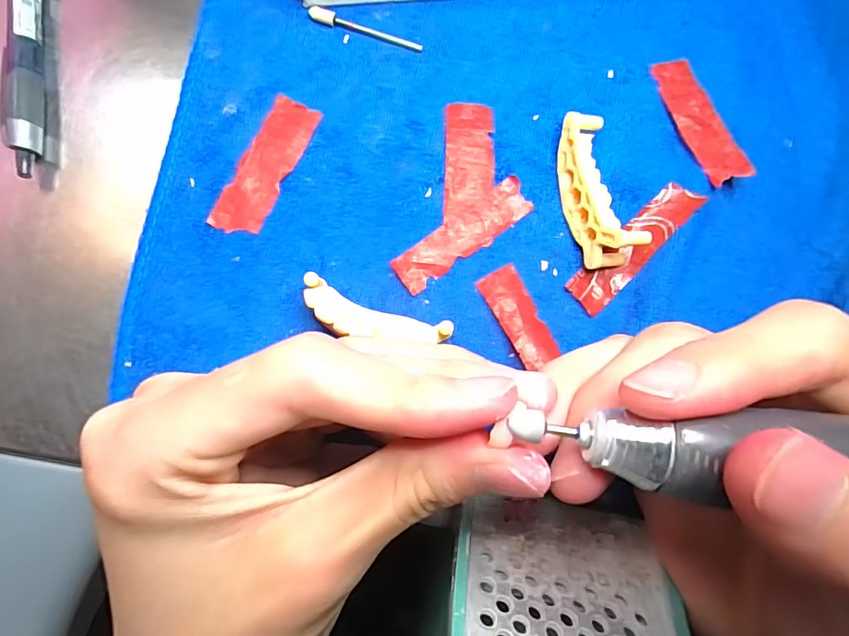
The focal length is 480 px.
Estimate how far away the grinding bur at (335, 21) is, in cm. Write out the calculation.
Opposite edges: (307, 10), (421, 51)
Real span ≈ 4.9 cm
Span in pixels = √((421 - 307)² + (51 - 10)²) = 121 px
Depth = focal length × real span / span in pixels = 480 × 4.9 / 121 = 19.4 cm
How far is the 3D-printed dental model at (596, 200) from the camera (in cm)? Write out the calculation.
Opposite edges: (563, 119), (623, 265)
Real span ≈ 5.9 cm
Span in pixels = √((623 - 563)² + (265 - 119)²) = 158 px
Depth = focal length × real span / span in pixels = 480 × 5.9 / 158 = 17.9 cm
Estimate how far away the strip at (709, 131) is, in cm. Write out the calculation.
Opposite edges: (660, 63), (733, 179)
Real span ≈ 5.4 cm
Span in pixels = √((733 - 660)² + (179 - 63)²) = 137 px
Depth = focal length × real span / span in pixels = 480 × 5.4 / 137 = 18.9 cm
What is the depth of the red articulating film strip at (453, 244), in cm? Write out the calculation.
Opposite edges: (393, 270), (519, 183)
Real span ≈ 5.9 cm
Span in pixels = √((519 - 393)² + (270 - 183)²) = 153 px
Depth = focal length × real span / span in pixels = 480 × 5.9 / 153 = 18.5 cm
